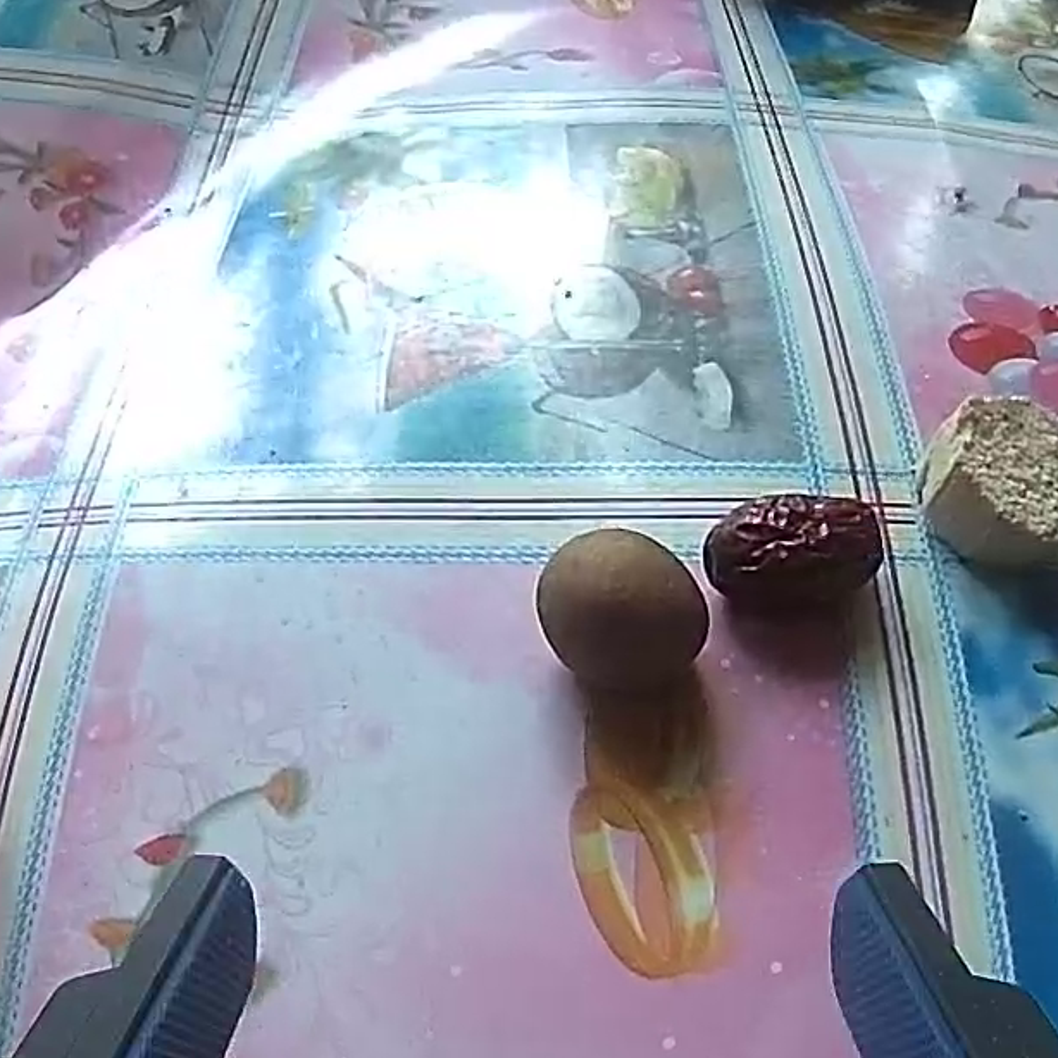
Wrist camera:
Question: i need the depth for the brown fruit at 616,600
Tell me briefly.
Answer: Its depth is about 0.155 m.

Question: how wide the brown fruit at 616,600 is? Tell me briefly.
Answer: Approximately 0.025 m.

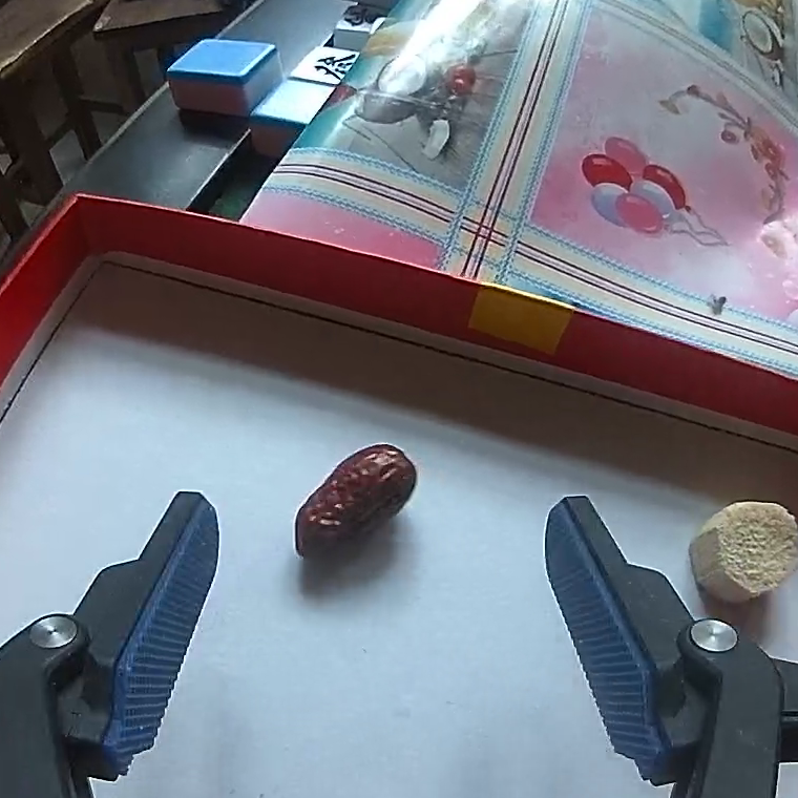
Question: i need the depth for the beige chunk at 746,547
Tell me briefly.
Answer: Its depth is about 0.137 m.

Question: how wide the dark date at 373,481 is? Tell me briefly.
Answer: Approximately 0.016 m.

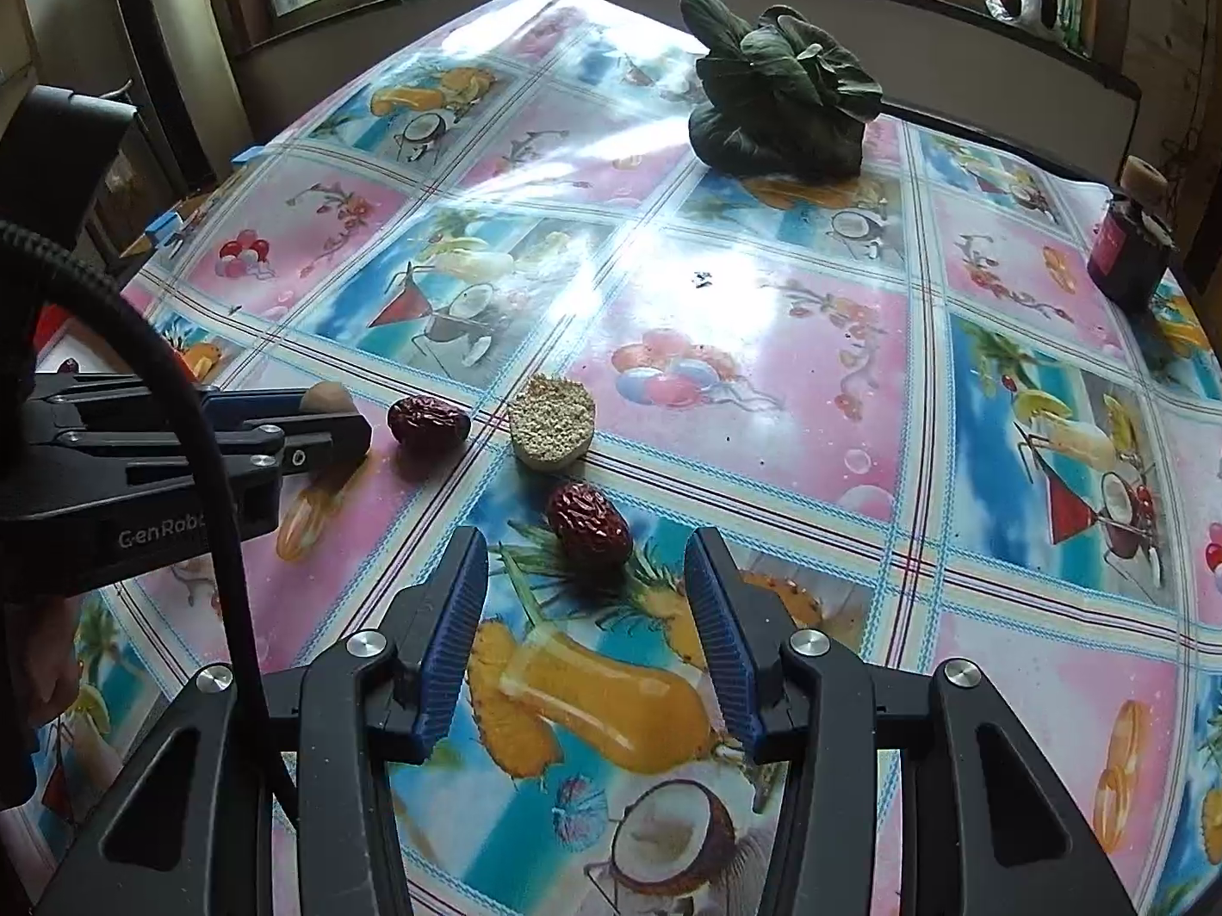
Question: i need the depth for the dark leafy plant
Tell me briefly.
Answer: Its depth is about 0.271 m.

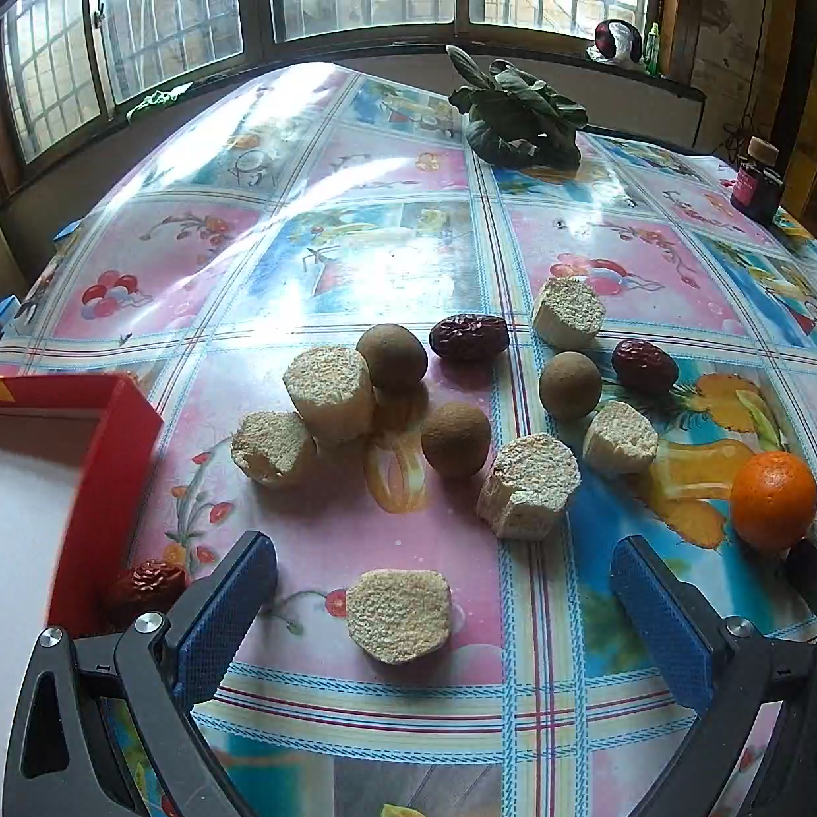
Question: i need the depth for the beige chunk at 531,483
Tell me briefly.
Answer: Its depth is about 0.107 m.

